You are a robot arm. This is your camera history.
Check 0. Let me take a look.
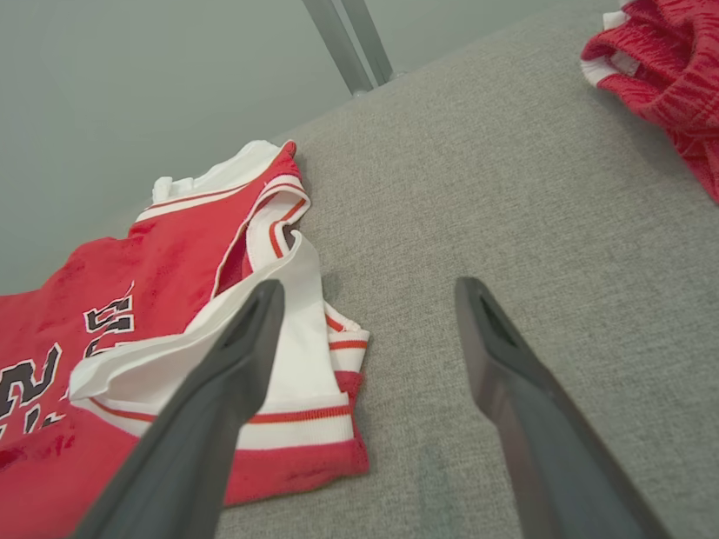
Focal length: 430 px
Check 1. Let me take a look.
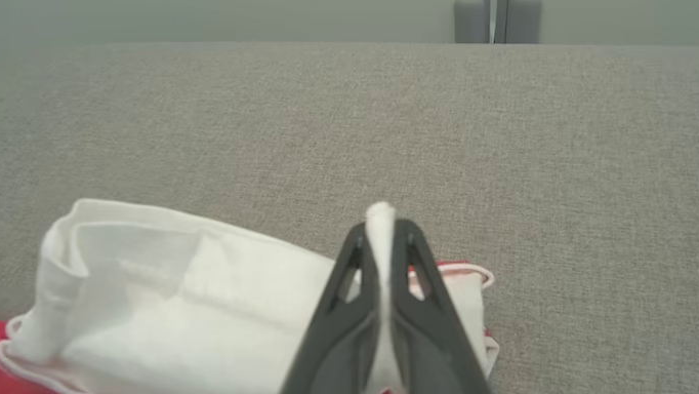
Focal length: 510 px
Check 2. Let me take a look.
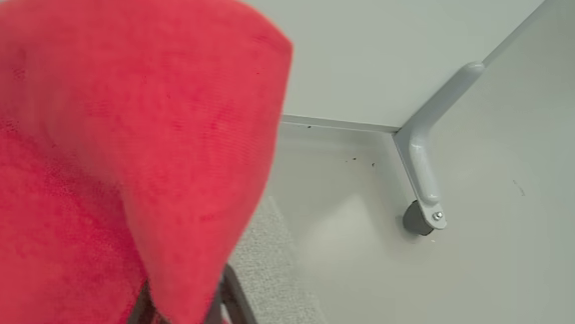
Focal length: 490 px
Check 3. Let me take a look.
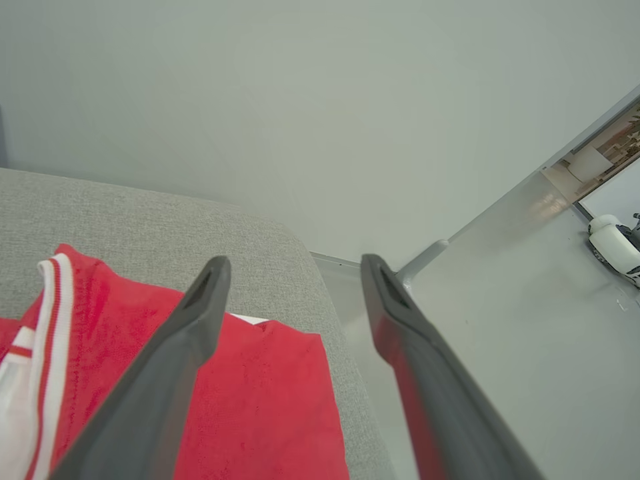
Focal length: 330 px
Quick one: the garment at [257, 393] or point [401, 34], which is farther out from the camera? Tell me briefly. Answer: Looks like point [401, 34].
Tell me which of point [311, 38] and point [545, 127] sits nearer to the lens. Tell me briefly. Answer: Closer: point [311, 38]
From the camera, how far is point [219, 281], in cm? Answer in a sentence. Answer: The depth is 9.4 cm.
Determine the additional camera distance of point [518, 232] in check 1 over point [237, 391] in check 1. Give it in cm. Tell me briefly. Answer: About 11.8 cm.
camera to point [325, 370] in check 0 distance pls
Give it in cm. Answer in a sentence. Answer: It's 17.7 cm away.
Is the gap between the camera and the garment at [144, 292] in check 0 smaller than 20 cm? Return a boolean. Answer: False
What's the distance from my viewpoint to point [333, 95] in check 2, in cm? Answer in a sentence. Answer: It's 95.8 cm away.
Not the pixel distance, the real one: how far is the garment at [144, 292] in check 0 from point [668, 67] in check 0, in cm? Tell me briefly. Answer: Estimated: 30.9 cm.
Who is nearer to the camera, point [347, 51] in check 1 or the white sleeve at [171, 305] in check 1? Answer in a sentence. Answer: Pretty sure it's the white sleeve at [171, 305] in check 1.
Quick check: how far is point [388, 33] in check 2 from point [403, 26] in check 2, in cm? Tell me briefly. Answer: Around 2.4 cm, point to point.
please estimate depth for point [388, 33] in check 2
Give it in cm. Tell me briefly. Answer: Roughly 87.2 cm from the viewpoint.
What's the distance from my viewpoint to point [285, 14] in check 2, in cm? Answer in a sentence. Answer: It's 75.5 cm away.
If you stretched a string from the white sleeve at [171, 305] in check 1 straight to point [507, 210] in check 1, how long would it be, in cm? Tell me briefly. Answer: Looks like 18.1 cm.
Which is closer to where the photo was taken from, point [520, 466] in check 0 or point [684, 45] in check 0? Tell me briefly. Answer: point [520, 466] in check 0
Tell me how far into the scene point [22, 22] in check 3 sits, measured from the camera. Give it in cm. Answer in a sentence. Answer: The camera is 35.7 cm from point [22, 22] in check 3.
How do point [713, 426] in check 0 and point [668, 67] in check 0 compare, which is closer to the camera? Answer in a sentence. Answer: Point [713, 426] in check 0 is closer.
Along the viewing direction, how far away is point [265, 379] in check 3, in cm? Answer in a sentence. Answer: Its depth is about 19.7 cm.
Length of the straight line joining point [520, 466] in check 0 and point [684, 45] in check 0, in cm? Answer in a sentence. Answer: My estimate is 21.9 cm.
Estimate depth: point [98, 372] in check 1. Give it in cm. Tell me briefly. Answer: Roughly 12.8 cm.
